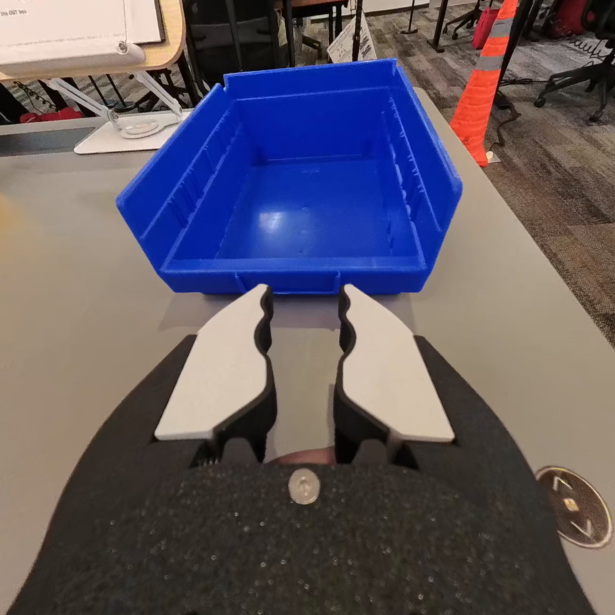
Q: If I'm looking through this camera, how far away is point column 565, row 273? In meters, please. Digits only.
A: 1.056
Q: Based on this photo, what's the distance between point column 167, row 598 and point column 565, row 273? In meters, please. Digits only.
A: 1.493
Q: How big is the depth gap between point column 146, row 132 and point column 233, row 275? In meters, please. Digits only.
A: 0.292
Q: Determine the distance from point column 204, row 416 to point column 332, row 249. In meters, please. Digits only.
A: 0.229
Q: How far is point column 204, row 416 from where the picture was taken? In meters, please. Digits only.
A: 0.065
